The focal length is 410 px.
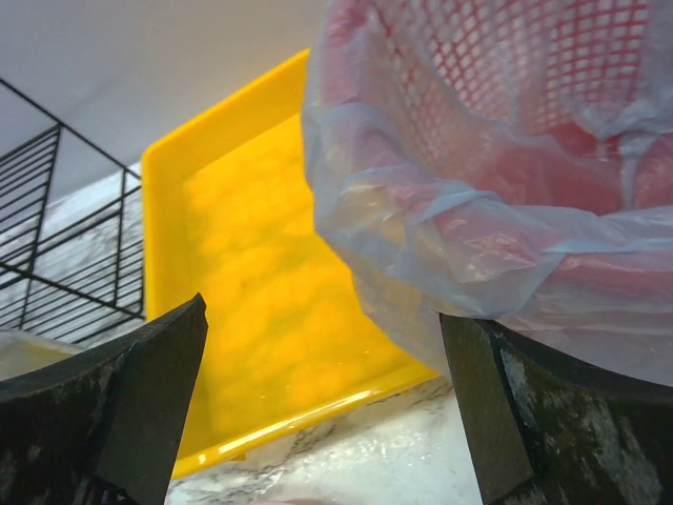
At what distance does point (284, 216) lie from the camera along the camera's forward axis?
44.4cm

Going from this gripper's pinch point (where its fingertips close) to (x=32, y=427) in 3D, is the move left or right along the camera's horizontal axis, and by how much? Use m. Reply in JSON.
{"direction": "left", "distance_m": 0.044}

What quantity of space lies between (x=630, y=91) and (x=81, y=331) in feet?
1.935

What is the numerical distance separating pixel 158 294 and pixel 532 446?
37.8 cm

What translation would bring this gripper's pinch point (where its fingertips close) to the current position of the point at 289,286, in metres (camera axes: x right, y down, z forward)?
(-0.043, 0.012, 0.257)

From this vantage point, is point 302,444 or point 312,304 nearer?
point 302,444

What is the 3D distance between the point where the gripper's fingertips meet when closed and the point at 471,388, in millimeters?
57

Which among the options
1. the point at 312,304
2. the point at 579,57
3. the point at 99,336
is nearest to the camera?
the point at 579,57

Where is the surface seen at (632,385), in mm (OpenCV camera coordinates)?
(51, 23, 70)

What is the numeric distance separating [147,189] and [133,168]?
174 millimetres

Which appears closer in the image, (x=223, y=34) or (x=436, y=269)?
(x=436, y=269)

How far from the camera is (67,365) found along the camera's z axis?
0.089 metres

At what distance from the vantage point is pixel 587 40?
0.799 ft

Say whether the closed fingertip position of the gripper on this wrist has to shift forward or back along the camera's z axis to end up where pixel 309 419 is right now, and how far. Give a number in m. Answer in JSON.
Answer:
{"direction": "forward", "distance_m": 0.133}

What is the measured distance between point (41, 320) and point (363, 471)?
47.7cm

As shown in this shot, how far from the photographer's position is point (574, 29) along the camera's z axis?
24.0cm

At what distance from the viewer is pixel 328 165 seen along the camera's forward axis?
143mm

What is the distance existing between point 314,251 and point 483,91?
0.214 meters

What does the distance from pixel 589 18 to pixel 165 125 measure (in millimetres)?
501

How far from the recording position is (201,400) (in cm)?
37.9

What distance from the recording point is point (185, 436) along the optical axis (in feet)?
1.124

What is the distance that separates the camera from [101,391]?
8.4 centimetres

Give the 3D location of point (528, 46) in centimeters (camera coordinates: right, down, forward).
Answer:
(11.4, -12.5, 24.6)

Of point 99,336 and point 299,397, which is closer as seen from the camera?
point 299,397

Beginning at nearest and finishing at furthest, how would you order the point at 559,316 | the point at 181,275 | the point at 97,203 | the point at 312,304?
the point at 559,316
the point at 312,304
the point at 181,275
the point at 97,203

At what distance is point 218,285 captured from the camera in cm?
44.0

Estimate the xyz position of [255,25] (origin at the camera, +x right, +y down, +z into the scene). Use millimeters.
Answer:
(-94, -255, 456)
